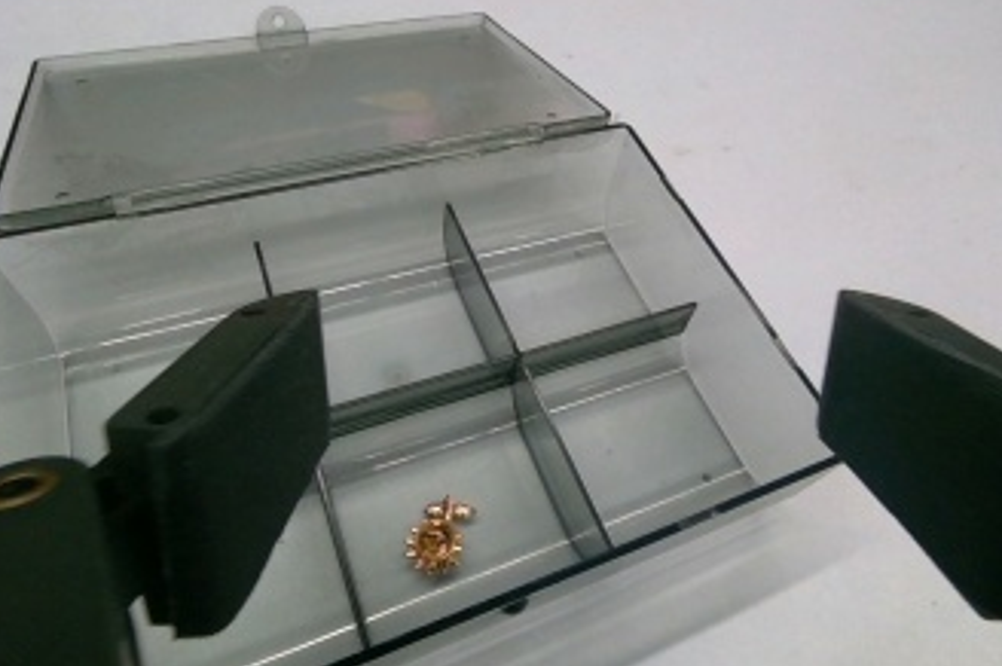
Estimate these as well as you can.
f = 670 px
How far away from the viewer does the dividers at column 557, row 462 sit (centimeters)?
17.7 cm

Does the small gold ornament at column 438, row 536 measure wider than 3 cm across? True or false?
false

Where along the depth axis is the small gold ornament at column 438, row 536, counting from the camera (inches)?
6.9 in

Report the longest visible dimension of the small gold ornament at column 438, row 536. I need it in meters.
0.021 m

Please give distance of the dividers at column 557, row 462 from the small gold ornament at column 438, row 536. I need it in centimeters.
3.7 cm

